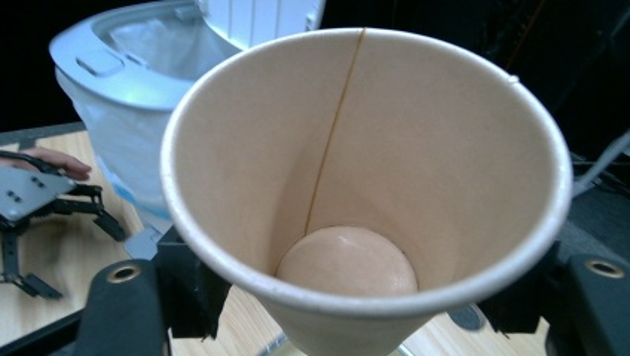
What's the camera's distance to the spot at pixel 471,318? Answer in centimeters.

38

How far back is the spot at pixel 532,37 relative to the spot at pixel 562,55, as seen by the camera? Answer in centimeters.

27

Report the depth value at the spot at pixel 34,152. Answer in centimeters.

35

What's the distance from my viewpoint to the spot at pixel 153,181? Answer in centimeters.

24

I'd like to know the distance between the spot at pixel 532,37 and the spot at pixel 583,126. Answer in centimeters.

54

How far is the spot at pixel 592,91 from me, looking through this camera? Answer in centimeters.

135

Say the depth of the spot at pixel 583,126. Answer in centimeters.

168

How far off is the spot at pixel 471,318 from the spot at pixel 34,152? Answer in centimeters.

53

